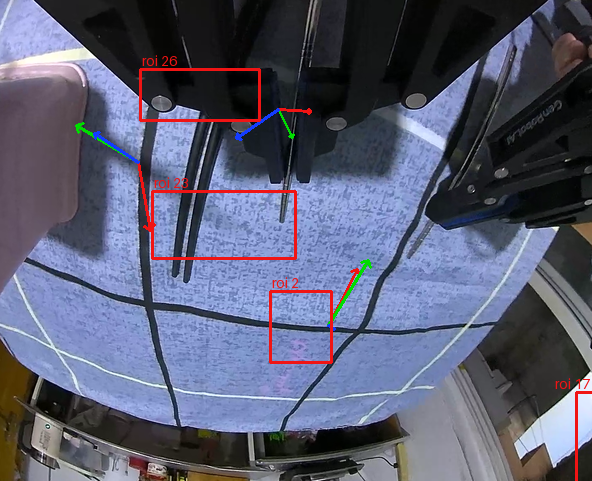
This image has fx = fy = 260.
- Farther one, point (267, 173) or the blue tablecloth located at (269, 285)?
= blue tablecloth located at (269, 285)
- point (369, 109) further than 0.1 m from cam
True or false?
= False
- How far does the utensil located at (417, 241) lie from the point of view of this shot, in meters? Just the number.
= 0.163
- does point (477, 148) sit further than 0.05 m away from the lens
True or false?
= True
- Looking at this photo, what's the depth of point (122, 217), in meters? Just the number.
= 0.123
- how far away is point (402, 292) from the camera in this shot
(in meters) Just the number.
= 0.187
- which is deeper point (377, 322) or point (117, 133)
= point (377, 322)
